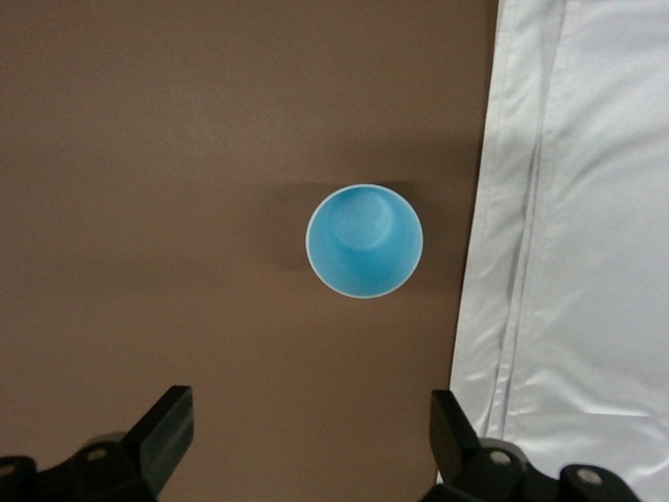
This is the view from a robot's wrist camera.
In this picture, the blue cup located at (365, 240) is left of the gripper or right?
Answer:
Right
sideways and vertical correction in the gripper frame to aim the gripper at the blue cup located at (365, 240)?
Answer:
Right 3.4 cm, up 5.9 cm
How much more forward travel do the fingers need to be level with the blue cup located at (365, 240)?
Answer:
19.0 cm
